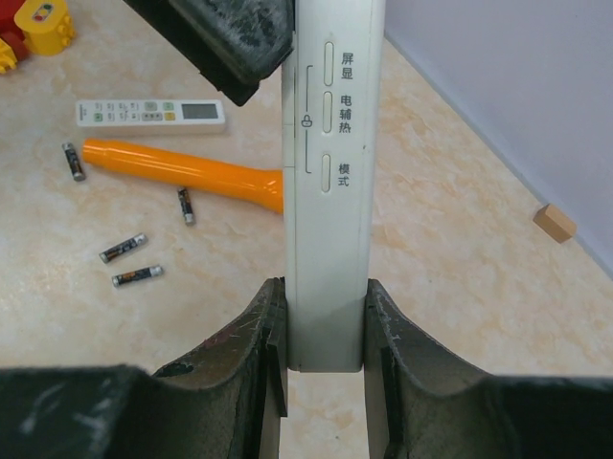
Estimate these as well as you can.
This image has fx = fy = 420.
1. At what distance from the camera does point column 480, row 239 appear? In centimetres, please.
52.5
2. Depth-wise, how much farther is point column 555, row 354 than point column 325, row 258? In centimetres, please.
35.9
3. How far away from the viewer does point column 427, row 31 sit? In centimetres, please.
62.4
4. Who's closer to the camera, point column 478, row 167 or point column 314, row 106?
point column 314, row 106
